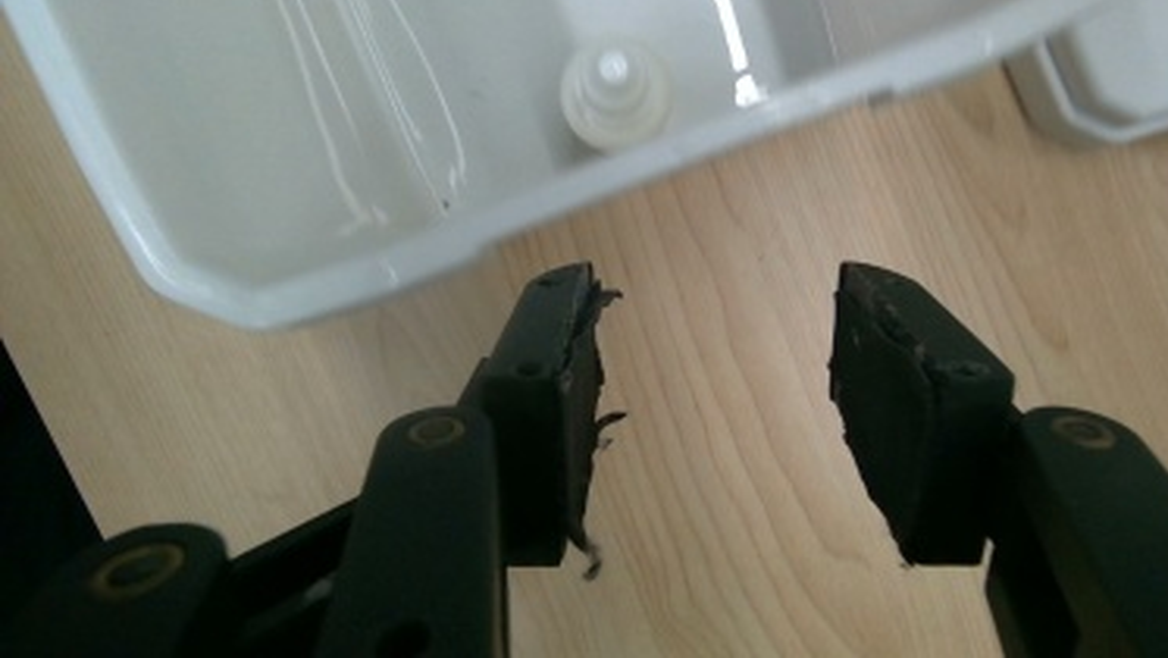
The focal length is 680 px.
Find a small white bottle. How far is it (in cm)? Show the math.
Location: (621, 117)
Edge pixels: (564, 111), (668, 76)
Size in pixels = √((668 − 564)² + (111 − 76)²) = 110 px
Real size ≈ 3.1 cm
Depth = focal length × real size ÷ size in pixels = 680 × 3.1 ÷ 110 = 19.2 cm
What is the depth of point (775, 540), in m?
0.247
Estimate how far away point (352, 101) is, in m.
0.226
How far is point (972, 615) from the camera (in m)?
0.253
